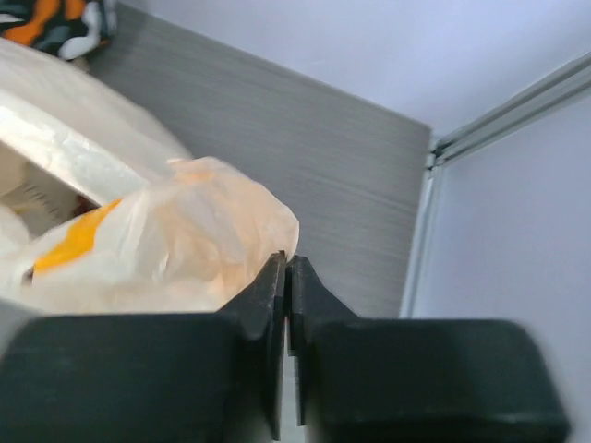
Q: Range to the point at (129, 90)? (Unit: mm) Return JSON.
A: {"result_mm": 461}
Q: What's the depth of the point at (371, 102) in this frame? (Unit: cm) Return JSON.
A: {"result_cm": 55.4}
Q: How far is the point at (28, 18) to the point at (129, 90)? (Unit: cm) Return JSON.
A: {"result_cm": 13.6}
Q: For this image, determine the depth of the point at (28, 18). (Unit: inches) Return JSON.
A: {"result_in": 13.0}
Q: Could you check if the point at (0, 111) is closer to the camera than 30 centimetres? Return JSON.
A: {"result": true}
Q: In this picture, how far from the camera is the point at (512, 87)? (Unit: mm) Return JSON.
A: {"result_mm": 451}
